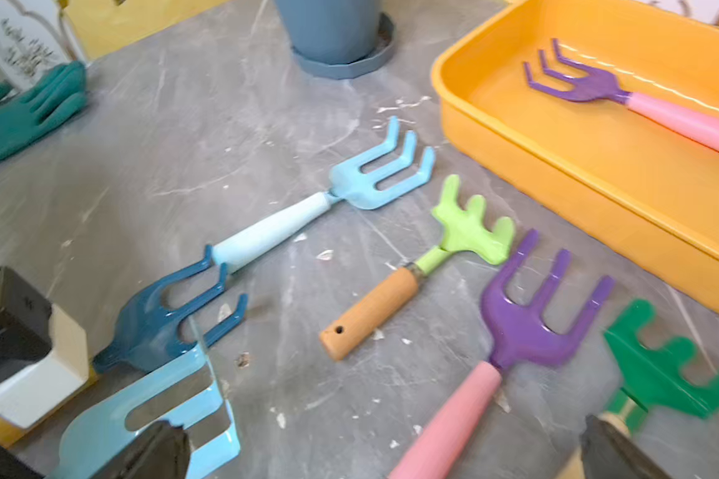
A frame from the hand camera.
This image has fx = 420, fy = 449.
**The hand rake seen at (655, 385) should sit in the middle of the final image. Adding canvas is not allowed, only trimming: which side, right or left?**
Left

**If the gripper's lateral error is its position minus the hand rake seen at (655, 385)'s, with leftward positive in the camera view, is that error negative or positive?**
Positive

